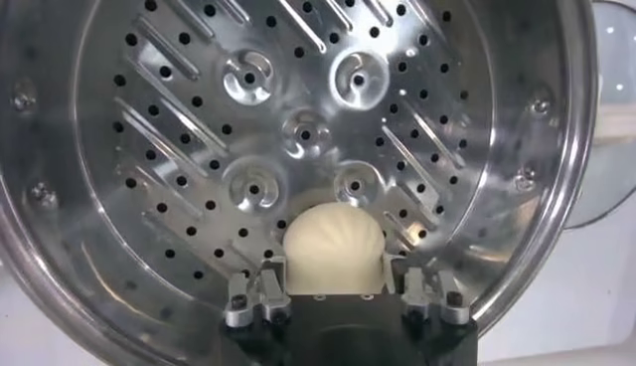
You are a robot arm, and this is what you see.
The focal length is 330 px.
Question: Tell me: pixel (159, 273) or pixel (311, 307), which is nearer the camera?
Answer: pixel (311, 307)

Question: Is pixel (593, 246) further back in the scene than pixel (166, 46)? Reply YES or NO.
Answer: YES.

Question: Quick one: depth of pixel (240, 65)? In centimetres, please. Leave out the unit.
Answer: 20.9

Question: Could you work out the distance between pixel (240, 65) and pixel (555, 172)? In centimetres, please. Leave out the unit.
Answer: 20.0

Question: From the camera's point of view, is pixel (555, 172) more than 30cm away? Reply YES or NO.
Answer: NO.

Question: Tell me how far into the scene pixel (89, 148) sits, measured from the camera. In centimetres, please. Leave out the unit.
Answer: 19.6

Question: What's the spatial distance between pixel (159, 273) and pixel (166, 46)? In centimetres, please. Leave out the unit.
Answer: 14.4

